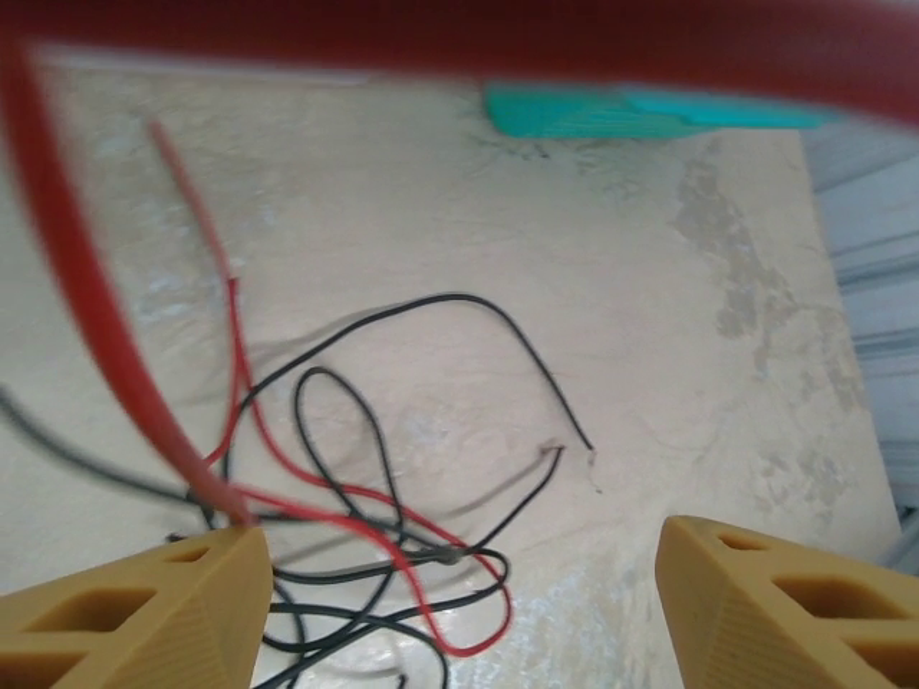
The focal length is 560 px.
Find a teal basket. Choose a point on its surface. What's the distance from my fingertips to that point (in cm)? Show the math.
Where the fingertips would meet: pixel (458, 545), depth ≈ 9.4 cm
Teal basket: pixel (521, 108), depth ≈ 30.4 cm
Forward = object depth − fingertip depth = 30.4 − 9.4 = 21.0 cm
Right of the fingertips ≈ 3.6 cm
Down from the fingertips ≈ -16.1 cm
Straight-line distance = √(forward² + right² + down²) = √(21.0² + 3.6² + (-16.1)²) = 26.7 cm
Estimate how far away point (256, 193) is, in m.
0.250
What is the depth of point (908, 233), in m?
0.554
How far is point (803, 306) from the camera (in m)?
0.504
